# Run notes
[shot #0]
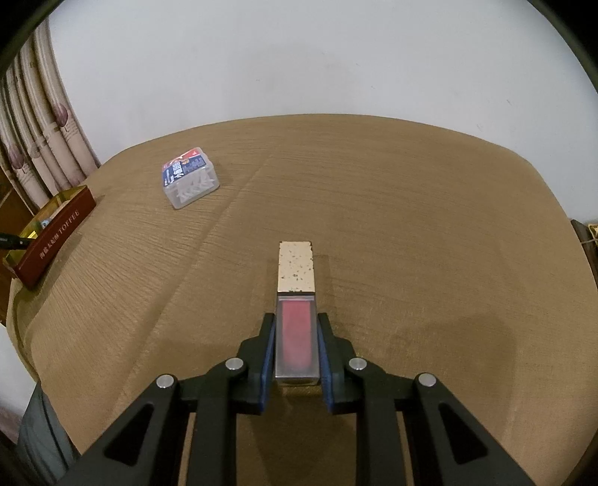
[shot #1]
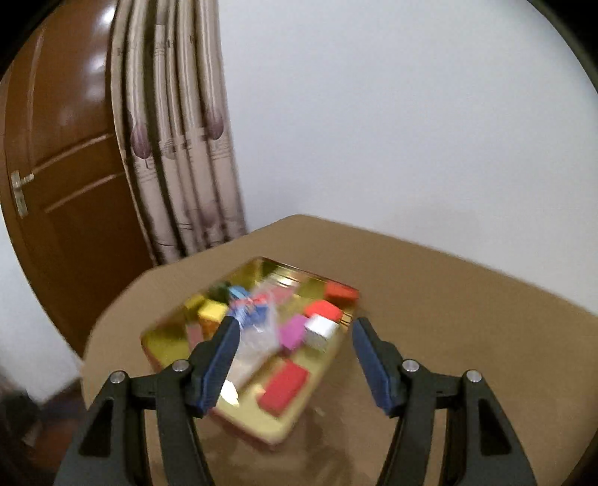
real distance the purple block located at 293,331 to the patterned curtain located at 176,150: 75.6 centimeters
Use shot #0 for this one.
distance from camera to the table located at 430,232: 18.8 centimeters
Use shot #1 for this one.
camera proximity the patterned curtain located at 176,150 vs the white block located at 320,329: the white block
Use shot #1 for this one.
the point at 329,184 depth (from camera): 66.1 centimeters
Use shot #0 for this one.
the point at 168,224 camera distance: 24.9 centimeters
